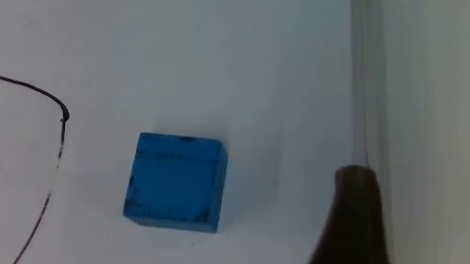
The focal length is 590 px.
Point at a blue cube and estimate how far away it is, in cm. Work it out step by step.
Pixel: (176, 181)
Endpoints: (170, 227), (180, 136)
Apparent size = √((180 - 170)² + (227 - 136)²) = 92 px
True size ≈ 5.3 cm
Distance from the camera = focal length · true size / apparent size = 590 · 5.3 / 92 = 34.0 cm
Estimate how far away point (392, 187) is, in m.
0.40
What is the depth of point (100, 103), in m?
0.42
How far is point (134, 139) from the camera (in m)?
0.41
